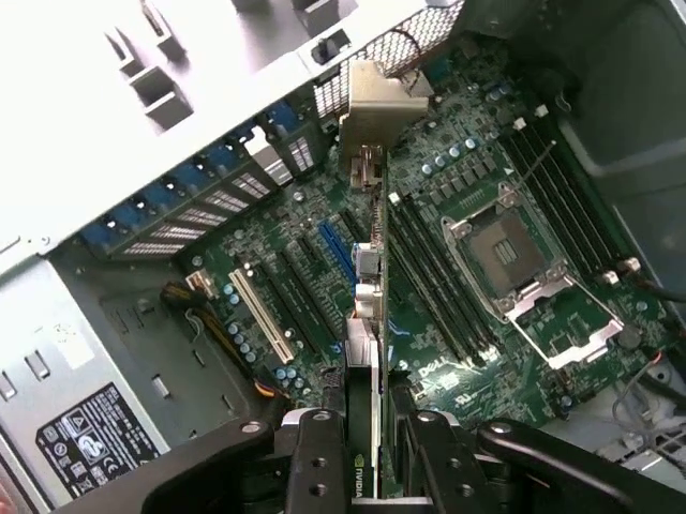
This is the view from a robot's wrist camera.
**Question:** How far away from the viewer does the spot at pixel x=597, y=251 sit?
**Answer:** ~35 centimetres

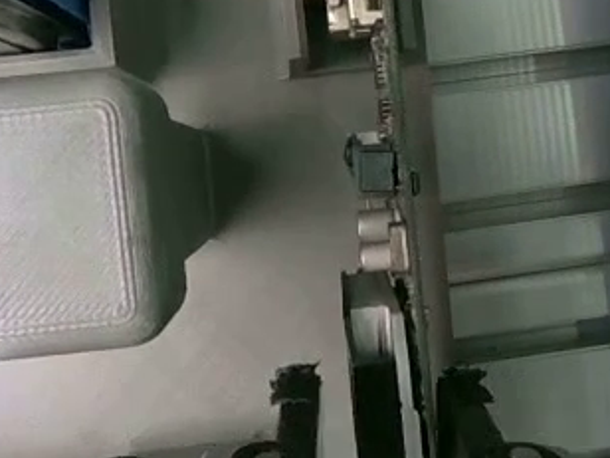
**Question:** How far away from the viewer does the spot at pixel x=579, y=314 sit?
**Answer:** ~23 centimetres

